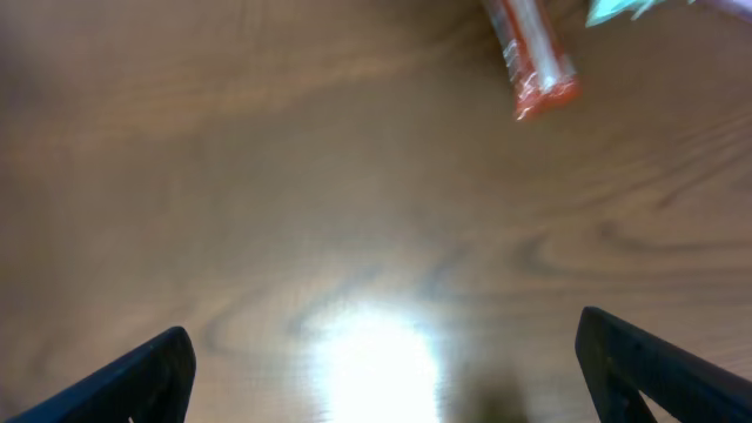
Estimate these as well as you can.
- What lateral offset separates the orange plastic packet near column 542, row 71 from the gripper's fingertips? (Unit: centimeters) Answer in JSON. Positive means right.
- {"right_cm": 13}
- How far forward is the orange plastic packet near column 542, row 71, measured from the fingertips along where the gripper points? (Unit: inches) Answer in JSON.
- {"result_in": 10}
